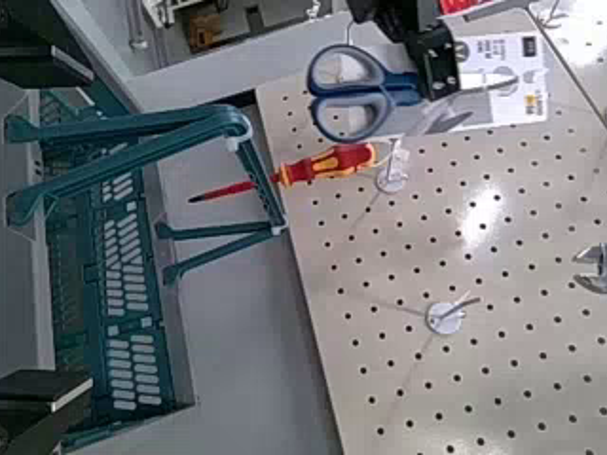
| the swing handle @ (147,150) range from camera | 20.6cm |
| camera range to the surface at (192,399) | 34.7cm |
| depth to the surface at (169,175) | 58.5cm |
